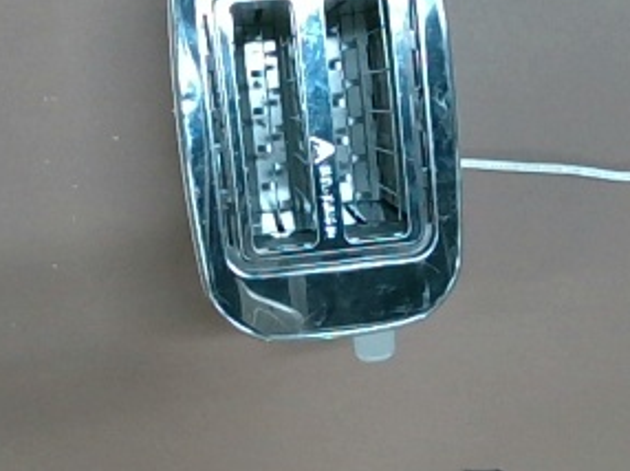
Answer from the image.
Prompt: Say which is more distant from the camera: the spot at pixel (591, 370) or the spot at pixel (263, 49).
Response: the spot at pixel (591, 370)

Prompt: What depth would a depth sensor at the camera report for the spot at pixel (613, 425)?
Response: roughly 70.4 centimeters

Prompt: depth of the spot at pixel (157, 9)
Response: roughly 62.2 centimeters

Prompt: what is distance of the spot at pixel (558, 117) to the camera
Response: roughly 66.1 centimeters

Prompt: Length of the straight line joining the spot at pixel (443, 320) and the spot at pixel (613, 425)?
Response: roughly 16.4 centimeters

Prompt: Could you tell me how far apart the spot at pixel (157, 9) and the spot at pixel (547, 34) really are?
Response: roughly 29.6 centimeters

Prompt: How far does the spot at pixel (547, 34) lie from the point of view of this shot?
Response: roughly 65.1 centimeters

